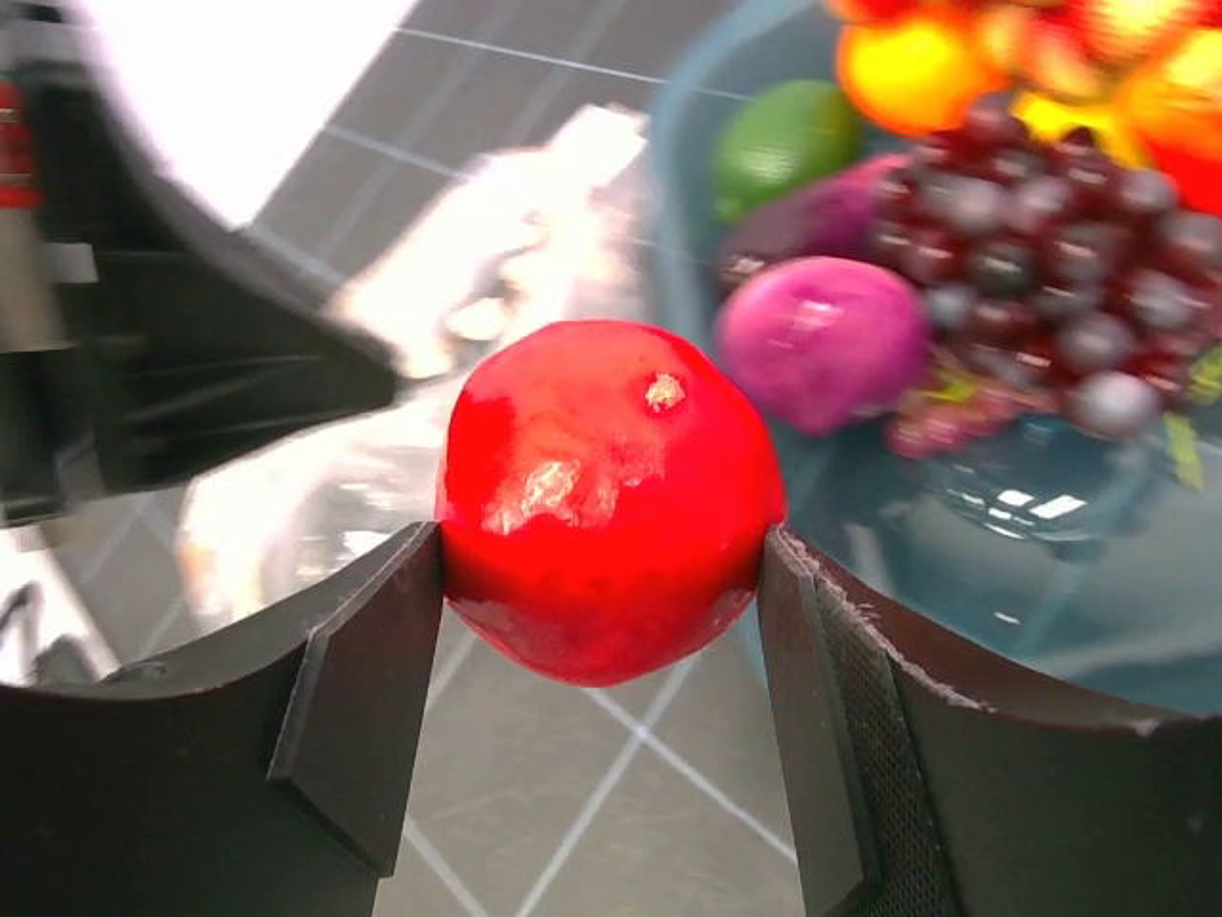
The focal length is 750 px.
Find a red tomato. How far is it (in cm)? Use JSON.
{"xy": [608, 491], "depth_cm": 12.9}
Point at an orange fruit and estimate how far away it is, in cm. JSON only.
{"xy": [913, 71], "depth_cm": 31.2}
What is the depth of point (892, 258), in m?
0.284
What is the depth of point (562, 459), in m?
0.131
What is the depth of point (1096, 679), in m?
0.266
